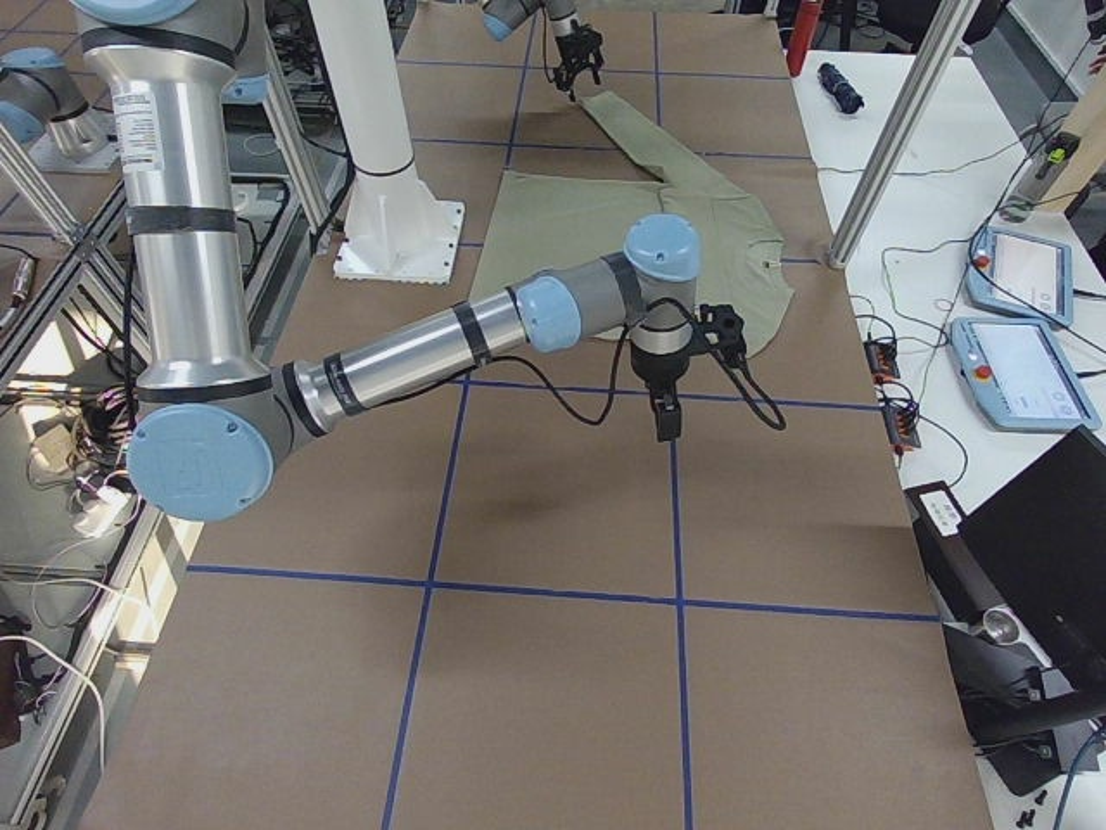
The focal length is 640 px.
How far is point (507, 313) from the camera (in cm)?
75.5
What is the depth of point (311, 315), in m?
1.35
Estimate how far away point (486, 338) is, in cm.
75.5
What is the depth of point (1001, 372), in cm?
134.9
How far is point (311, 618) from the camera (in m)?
0.99
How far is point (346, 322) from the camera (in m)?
1.35
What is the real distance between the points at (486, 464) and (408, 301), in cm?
44.5
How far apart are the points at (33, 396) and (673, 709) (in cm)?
225.2
